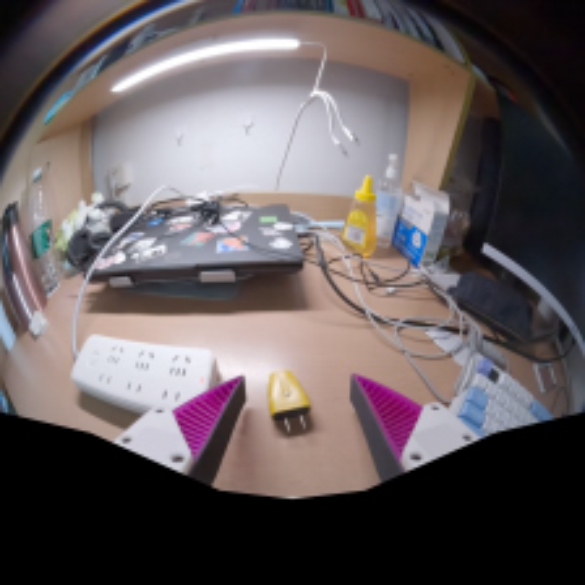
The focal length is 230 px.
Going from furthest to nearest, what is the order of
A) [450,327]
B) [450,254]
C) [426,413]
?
[450,254] → [450,327] → [426,413]

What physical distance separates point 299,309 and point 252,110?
0.581 meters

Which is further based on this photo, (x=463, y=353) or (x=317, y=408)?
(x=463, y=353)

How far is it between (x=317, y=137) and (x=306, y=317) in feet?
1.789

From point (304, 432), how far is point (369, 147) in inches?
28.13

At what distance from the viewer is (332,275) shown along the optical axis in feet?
1.196

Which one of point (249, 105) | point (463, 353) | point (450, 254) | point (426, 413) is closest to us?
point (426, 413)

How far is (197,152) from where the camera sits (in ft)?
1.803

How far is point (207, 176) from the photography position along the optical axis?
0.601m

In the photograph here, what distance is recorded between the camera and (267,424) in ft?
0.566

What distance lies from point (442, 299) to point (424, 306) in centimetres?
4.5

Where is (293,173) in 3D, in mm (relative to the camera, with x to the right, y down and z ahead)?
(2, -350, 614)

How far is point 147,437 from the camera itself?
66mm

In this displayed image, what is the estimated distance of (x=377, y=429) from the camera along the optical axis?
8.8 cm

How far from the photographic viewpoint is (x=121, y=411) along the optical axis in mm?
154

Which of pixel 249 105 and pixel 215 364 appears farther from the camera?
pixel 249 105

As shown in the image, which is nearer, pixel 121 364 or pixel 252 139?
pixel 121 364

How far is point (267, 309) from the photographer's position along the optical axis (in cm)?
29.3

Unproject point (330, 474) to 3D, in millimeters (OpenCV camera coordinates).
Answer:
(30, 145, 136)

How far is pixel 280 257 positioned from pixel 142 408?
0.757 feet

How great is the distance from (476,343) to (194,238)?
0.431 m

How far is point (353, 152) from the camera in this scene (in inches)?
22.54

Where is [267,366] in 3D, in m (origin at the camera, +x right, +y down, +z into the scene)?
(-0.026, 0.076, 0.222)
